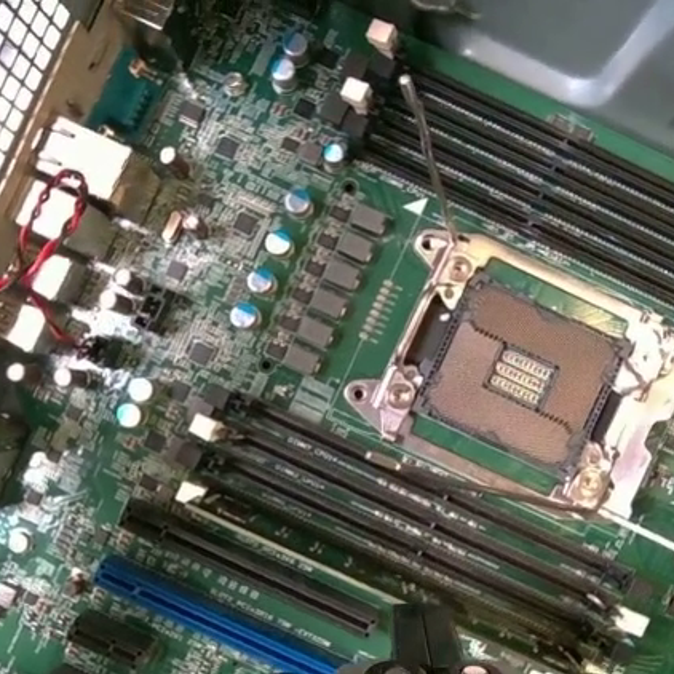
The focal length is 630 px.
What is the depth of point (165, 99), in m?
0.213
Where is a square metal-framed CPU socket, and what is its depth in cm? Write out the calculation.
Location: (523, 376)
Opposite edges: (443, 340), (601, 413)
Apparent size = √((601 - 443)² + (413 - 340)²) = 174 px
True size ≈ 5.9 cm
Distance from the camera = focal length × true size / apparent size = 630 × 5.9 / 174 = 21.4 cm
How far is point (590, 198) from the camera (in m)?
0.212
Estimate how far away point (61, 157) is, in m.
0.182
